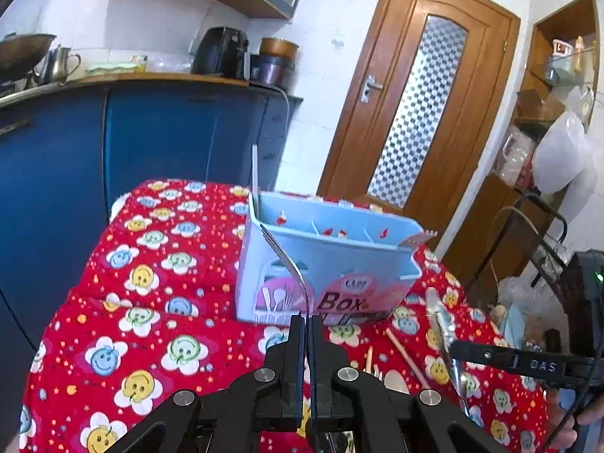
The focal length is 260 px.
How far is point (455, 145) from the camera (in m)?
1.262
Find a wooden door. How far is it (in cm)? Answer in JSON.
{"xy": [415, 110], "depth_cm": 125.2}
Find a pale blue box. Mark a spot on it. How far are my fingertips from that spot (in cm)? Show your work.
Where the fingertips would meet: pixel (308, 323), depth ≈ 13.1 cm
Pale blue box: pixel (335, 270), depth ≈ 22.1 cm
Forward = object depth - fingertip depth = 22.1 - 13.1 = 9.0 cm
Right of the fingertips ≈ 2.3 cm
Down from the fingertips ≈ -2.2 cm
Distance = √(forward² + right² + down²) = √(9.0² + 2.3² + (-2.2)²) = 9.5 cm
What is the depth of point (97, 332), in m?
0.170
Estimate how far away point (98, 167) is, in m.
0.459
